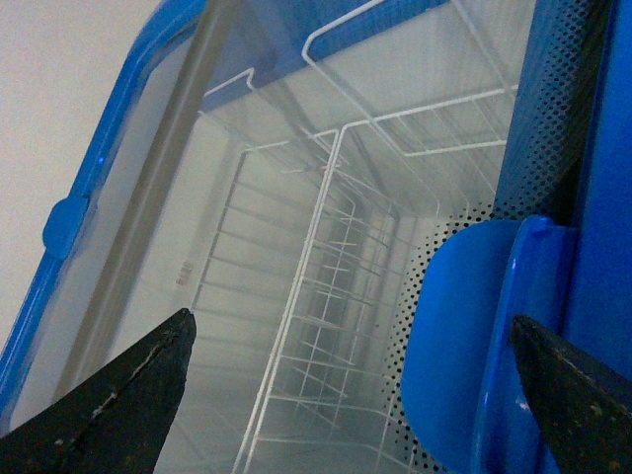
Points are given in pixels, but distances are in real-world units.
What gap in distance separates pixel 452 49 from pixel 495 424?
271 mm

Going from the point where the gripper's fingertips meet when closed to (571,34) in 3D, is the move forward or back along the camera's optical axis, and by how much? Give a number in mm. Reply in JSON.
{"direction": "forward", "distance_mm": 52}

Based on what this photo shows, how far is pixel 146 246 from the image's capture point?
270 millimetres

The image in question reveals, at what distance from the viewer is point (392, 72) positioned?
329 mm

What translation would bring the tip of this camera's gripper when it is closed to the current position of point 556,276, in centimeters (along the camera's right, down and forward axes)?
(6.0, -1.2, 1.0)

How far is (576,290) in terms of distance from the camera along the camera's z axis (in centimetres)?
10.7

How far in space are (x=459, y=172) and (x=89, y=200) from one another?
425mm

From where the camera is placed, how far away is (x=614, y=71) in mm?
123

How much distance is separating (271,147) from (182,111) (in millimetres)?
277

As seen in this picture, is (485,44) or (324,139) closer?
(485,44)

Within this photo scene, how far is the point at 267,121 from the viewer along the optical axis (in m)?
0.485

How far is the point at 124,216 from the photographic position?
26.3 cm

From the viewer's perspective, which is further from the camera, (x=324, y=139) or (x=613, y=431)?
(x=324, y=139)

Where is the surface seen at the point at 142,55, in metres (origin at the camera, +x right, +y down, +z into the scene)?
(-0.209, -0.226, 0.473)

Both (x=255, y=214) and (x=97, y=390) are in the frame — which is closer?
(x=97, y=390)

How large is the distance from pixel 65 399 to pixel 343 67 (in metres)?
0.335

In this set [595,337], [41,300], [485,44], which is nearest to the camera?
[595,337]

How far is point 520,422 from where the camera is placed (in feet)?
0.324

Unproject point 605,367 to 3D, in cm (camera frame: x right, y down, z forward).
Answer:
(5.8, 2.5, 7.7)

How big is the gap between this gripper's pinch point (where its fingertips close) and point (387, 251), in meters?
0.508

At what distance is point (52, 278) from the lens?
1.543 ft

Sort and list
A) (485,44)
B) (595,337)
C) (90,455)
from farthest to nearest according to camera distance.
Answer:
1. (485,44)
2. (595,337)
3. (90,455)

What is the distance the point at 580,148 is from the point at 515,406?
9.0cm

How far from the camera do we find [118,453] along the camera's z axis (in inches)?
2.75

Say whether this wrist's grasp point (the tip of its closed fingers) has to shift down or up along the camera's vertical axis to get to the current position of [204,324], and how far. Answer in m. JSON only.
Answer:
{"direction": "down", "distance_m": 0.091}

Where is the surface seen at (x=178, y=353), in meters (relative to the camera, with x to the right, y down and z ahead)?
(-0.031, 0.025, 0.090)

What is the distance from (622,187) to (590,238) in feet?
0.055
